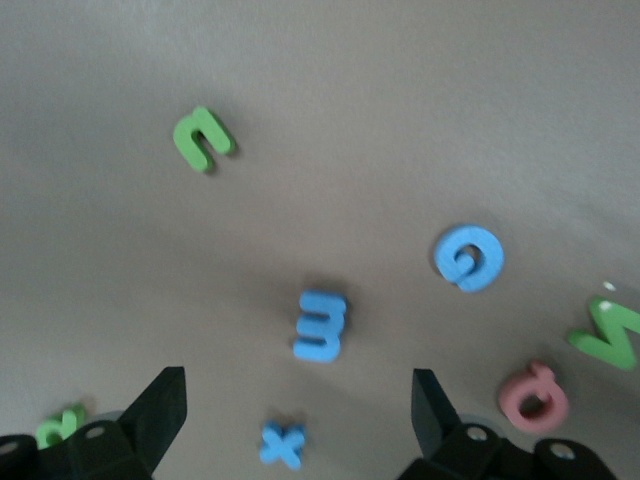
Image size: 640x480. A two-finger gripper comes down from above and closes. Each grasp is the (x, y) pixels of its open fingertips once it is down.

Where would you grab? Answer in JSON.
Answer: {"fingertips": [[486, 422], [574, 368]]}

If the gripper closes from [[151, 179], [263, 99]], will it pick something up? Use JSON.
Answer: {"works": true}

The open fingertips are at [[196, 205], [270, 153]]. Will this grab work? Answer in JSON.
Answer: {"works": false, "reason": "misses"}

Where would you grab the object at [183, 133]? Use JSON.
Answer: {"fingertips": [[168, 166], [242, 111]]}

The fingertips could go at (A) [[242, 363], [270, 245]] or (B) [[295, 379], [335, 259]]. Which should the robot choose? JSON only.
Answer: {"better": "B", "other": "misses"}

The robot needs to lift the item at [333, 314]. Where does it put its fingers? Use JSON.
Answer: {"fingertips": [[278, 315], [362, 330]]}

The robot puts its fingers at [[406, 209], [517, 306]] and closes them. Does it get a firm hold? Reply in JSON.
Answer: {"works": true}

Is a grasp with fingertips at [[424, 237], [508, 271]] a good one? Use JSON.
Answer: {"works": true}

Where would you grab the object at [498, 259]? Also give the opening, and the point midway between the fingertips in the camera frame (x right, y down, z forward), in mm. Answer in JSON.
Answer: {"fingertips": [[431, 294], [503, 214]], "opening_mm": 53, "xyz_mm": [72, 6, 193]}

